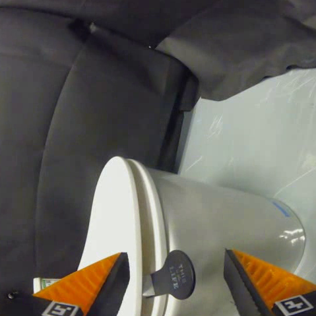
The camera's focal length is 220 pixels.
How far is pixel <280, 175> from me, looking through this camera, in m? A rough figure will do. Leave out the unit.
0.39
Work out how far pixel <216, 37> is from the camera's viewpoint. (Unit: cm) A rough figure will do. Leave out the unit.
52
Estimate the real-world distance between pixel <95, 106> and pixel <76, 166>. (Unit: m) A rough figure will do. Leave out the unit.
0.23
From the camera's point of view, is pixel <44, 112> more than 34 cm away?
Yes.
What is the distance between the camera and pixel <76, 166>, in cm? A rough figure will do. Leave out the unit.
68
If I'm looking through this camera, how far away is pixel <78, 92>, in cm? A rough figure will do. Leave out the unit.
62
